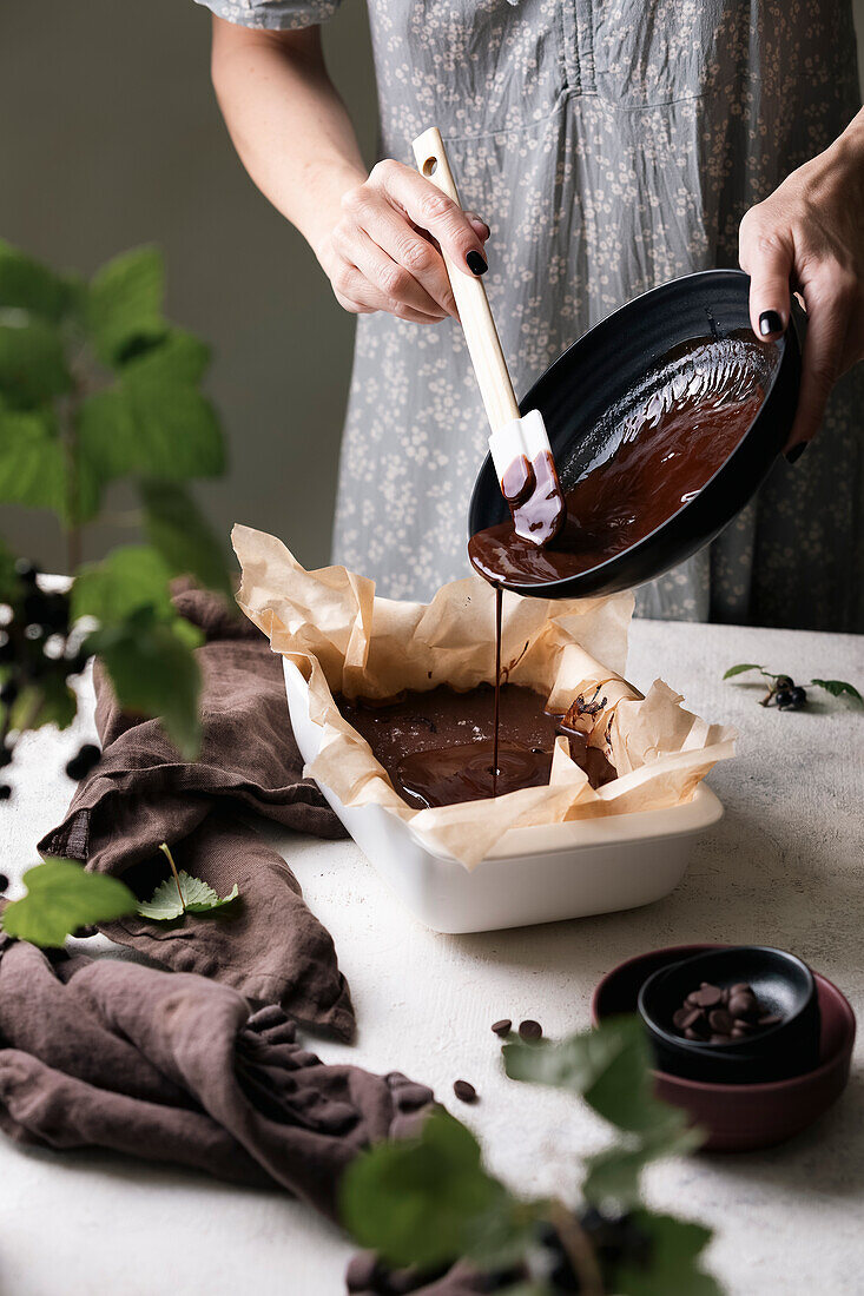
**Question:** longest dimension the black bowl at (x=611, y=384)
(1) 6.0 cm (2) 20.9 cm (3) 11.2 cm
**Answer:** (2) 20.9 cm

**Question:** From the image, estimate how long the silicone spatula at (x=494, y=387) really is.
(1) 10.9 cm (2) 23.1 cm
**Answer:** (2) 23.1 cm

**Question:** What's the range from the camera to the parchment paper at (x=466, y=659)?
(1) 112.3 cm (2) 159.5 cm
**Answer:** (1) 112.3 cm

